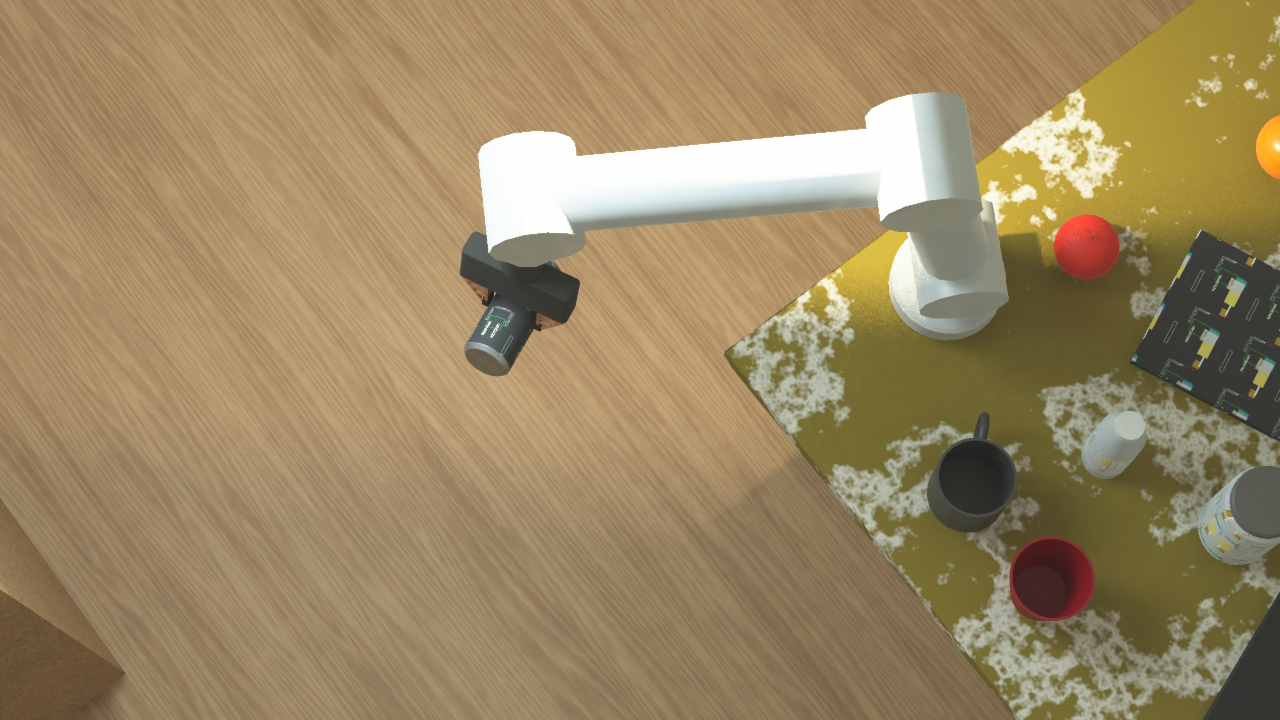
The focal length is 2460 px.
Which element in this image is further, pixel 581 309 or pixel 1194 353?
pixel 581 309

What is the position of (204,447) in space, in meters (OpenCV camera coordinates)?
(-0.584, 0.117, 3.300)

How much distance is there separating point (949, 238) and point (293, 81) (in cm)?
134.6

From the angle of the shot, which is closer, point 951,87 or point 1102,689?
point 1102,689

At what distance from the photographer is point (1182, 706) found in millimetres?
2549

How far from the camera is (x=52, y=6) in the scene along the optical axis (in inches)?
136.34

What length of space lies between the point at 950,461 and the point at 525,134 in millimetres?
607

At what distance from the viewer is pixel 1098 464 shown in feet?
8.43

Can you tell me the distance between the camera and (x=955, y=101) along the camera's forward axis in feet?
7.33

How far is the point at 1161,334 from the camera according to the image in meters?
2.64

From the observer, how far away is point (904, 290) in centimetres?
262.8

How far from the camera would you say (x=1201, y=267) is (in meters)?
2.66

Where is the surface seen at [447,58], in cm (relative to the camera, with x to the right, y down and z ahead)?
(-26.9, -42.2, 344.4)

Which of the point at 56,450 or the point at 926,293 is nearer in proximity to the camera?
the point at 926,293

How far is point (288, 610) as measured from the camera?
3243 mm

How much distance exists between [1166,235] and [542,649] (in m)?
1.03

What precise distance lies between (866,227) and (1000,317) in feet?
2.43
